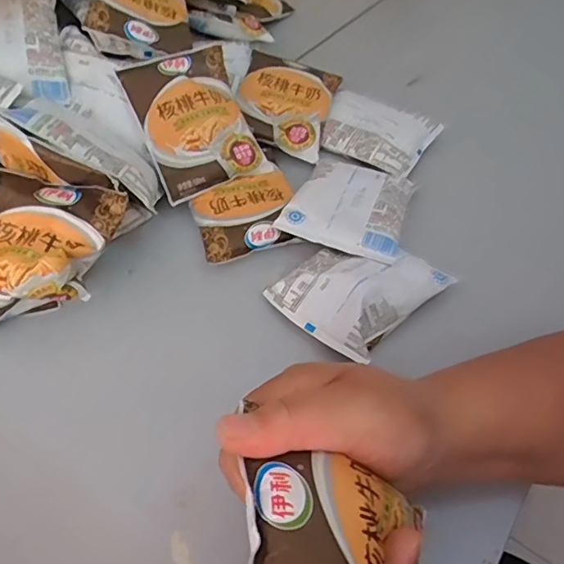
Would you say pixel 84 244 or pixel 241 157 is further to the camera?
pixel 241 157

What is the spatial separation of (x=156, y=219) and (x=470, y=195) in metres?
1.491

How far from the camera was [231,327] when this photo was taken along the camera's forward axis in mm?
396

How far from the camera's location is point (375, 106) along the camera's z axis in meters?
0.559

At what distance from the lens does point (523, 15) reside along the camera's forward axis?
1.015 m

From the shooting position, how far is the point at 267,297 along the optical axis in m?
0.416

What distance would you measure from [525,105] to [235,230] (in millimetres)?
1172

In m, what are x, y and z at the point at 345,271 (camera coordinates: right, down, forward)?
(0.047, -0.008, 0.407)

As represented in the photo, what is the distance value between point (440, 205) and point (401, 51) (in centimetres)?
79.0

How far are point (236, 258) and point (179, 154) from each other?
10.7 cm

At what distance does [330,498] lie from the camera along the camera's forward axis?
214mm

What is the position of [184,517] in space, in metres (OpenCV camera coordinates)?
(-0.058, 0.139, 0.313)

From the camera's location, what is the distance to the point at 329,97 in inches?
22.00

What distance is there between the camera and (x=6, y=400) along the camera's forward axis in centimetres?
34.8

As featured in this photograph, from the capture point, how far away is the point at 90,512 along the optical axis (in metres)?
0.313

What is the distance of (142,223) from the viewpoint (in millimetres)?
461

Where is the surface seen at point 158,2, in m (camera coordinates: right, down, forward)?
(-0.116, -0.260, 0.508)

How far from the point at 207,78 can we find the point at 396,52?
2.520 feet

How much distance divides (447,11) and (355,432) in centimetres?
97.1

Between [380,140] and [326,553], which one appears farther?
[380,140]

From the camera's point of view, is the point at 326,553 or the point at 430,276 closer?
the point at 326,553

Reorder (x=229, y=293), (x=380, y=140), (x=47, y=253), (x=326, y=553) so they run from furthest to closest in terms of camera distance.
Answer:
1. (x=380, y=140)
2. (x=229, y=293)
3. (x=47, y=253)
4. (x=326, y=553)

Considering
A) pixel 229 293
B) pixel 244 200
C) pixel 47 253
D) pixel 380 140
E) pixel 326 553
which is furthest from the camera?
pixel 380 140
